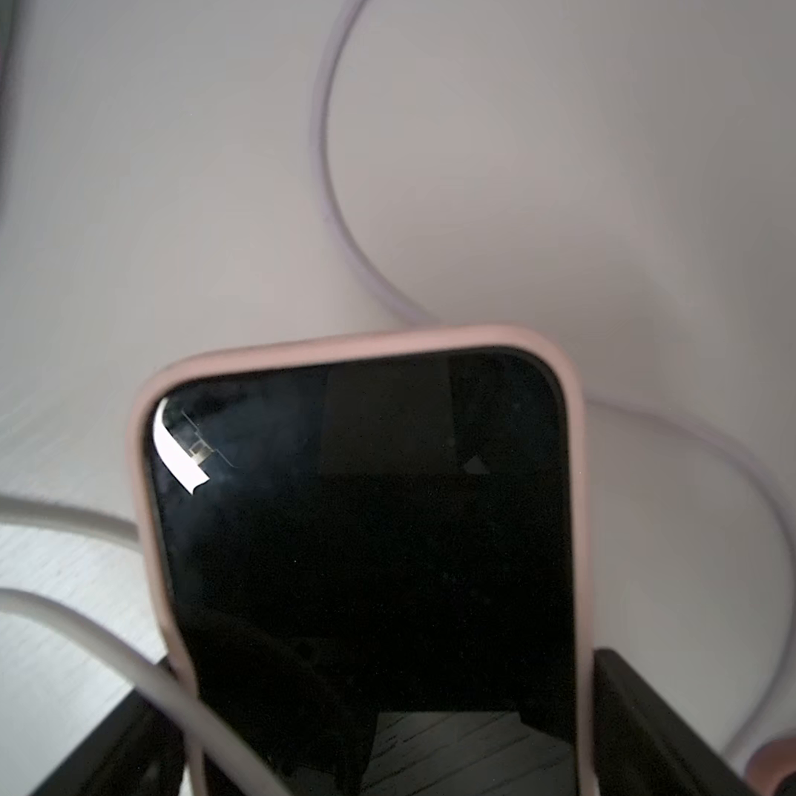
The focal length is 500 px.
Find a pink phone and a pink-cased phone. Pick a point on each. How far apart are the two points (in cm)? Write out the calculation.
Pink phone: at (359, 477), depth ~ 9.1 cm
Pink-cased phone: at (423, 341), depth ~ 8.9 cm
Difference across the image ~ 2.6 cm
Depth difference = 9.1 - 8.9 = 0.2 cm
Distance = sqrt(difference across the image**2 + depth difference**2) = sqrt(2.6**2 + 0.2**2) = 2.6 cm
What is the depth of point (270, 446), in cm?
9.0
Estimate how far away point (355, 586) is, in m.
0.091
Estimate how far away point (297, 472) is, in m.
0.090
